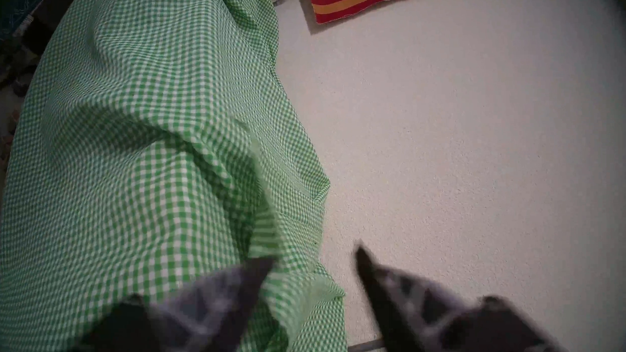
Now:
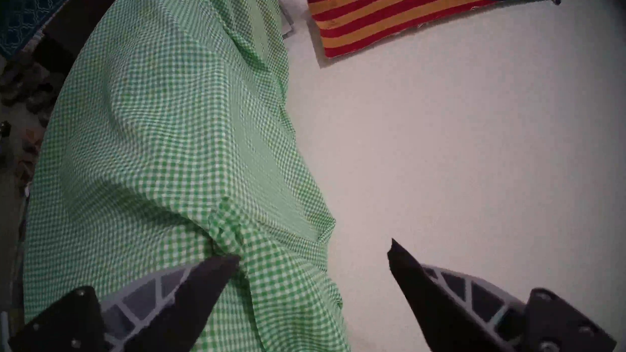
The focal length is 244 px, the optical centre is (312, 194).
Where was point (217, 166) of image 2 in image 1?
[201, 84]
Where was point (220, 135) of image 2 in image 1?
[205, 56]
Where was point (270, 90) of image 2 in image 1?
[260, 49]
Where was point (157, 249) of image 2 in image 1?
[133, 168]
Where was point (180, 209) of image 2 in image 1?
[161, 121]
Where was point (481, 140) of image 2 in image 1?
[477, 100]
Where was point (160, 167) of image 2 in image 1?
[140, 84]
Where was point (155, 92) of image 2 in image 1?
[140, 24]
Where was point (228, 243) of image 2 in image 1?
[213, 159]
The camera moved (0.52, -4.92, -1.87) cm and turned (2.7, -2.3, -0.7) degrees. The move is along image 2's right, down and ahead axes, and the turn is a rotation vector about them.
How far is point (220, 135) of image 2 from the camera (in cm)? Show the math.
In image 1: (205, 56)
Lens distortion: too large to triangulate
Estimated depth ≈ 20.8 cm
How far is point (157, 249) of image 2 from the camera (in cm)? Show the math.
In image 1: (133, 168)
Lens distortion: too large to triangulate
Estimated depth ≈ 16.3 cm
